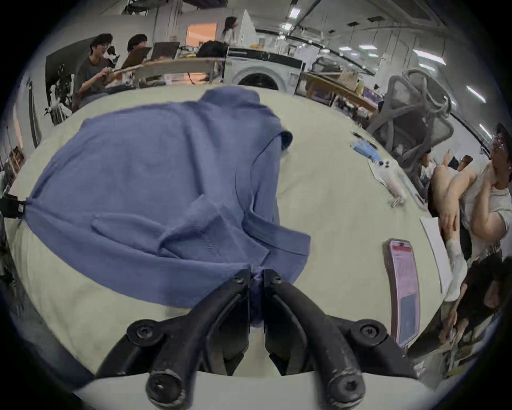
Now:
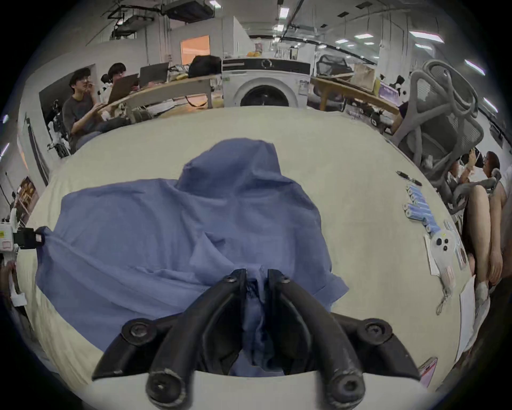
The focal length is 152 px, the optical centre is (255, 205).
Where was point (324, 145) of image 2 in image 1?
[296, 109]
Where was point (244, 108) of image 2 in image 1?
[241, 86]
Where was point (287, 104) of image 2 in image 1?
[277, 90]
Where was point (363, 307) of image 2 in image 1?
[309, 160]
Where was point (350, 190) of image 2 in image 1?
[305, 124]
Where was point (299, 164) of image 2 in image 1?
[273, 110]
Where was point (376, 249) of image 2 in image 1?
[319, 145]
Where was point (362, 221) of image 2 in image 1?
[310, 134]
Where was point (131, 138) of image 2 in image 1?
[145, 94]
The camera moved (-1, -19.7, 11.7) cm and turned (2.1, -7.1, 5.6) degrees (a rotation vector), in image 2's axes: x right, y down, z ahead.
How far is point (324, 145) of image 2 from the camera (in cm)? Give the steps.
Match in image 1: (296, 109)
Lens distortion: too large to triangulate
Estimated depth ≈ 35.8 cm
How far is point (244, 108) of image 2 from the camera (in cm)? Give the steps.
Match in image 1: (241, 86)
Lens distortion: too large to triangulate
Estimated depth ≈ 61.1 cm
